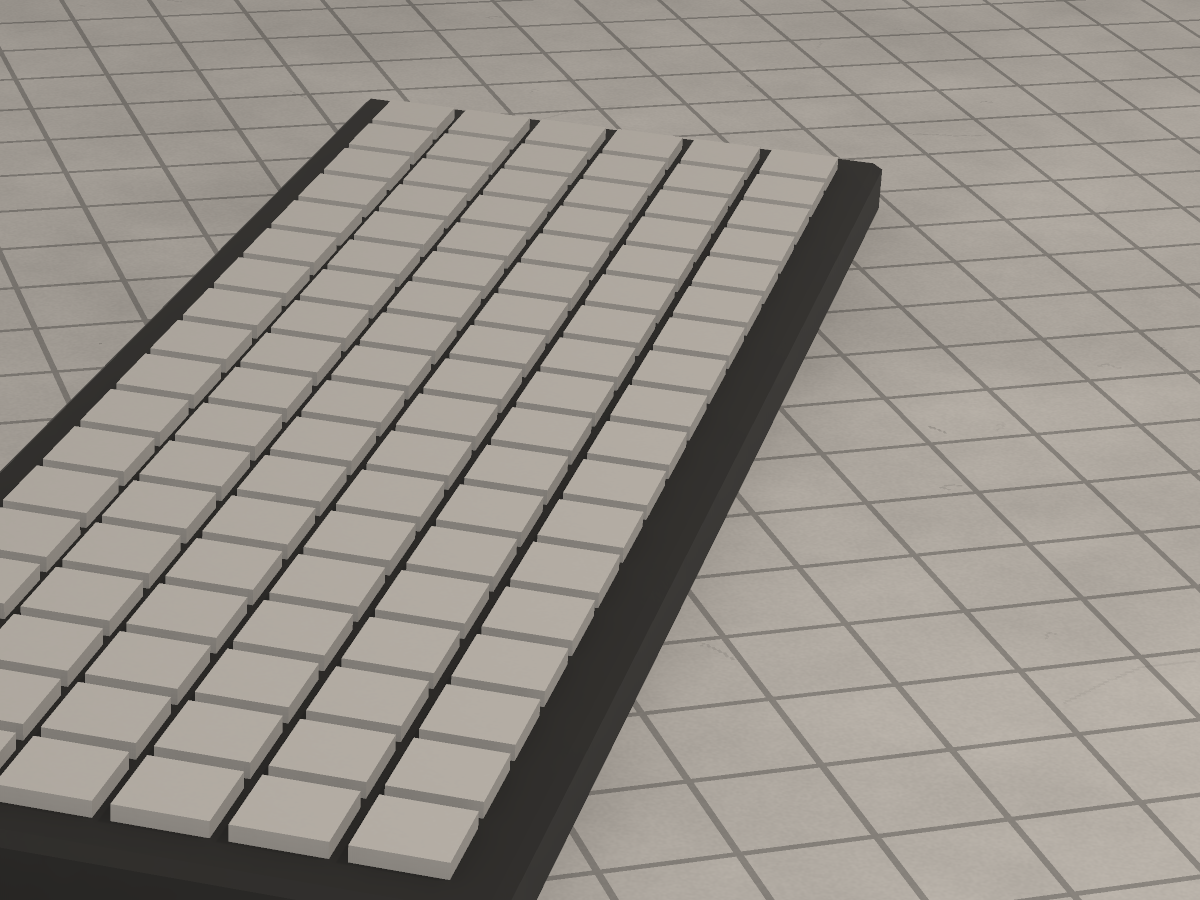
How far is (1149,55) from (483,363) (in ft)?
1.100

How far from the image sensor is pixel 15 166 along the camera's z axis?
0.826 meters

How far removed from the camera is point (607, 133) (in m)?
0.829

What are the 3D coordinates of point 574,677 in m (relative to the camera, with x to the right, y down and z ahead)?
(-0.004, 0.038, 0.573)

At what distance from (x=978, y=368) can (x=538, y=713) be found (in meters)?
0.214

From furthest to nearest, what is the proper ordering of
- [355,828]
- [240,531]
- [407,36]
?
[407,36] > [240,531] > [355,828]

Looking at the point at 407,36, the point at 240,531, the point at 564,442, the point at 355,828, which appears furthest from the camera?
the point at 407,36

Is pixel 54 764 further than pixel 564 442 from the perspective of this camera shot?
No

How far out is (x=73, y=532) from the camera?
0.609 metres

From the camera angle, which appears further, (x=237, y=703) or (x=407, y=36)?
(x=407, y=36)

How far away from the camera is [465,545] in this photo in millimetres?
610

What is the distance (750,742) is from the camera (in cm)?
58.5

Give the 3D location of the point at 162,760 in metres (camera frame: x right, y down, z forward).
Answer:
(-0.068, 0.049, 0.534)

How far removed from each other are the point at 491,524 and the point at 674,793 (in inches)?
2.93

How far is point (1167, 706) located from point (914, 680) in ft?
0.147

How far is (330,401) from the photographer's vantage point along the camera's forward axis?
66.5 centimetres

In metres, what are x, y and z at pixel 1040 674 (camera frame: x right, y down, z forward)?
(0.079, 0.040, 0.613)

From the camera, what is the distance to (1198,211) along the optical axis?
2.763 feet

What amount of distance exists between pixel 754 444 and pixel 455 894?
0.195 meters

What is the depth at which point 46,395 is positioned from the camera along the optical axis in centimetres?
70.3

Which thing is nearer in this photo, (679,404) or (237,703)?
(237,703)

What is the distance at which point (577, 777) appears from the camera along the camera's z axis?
21.63 inches

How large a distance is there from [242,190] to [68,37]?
0.415 ft
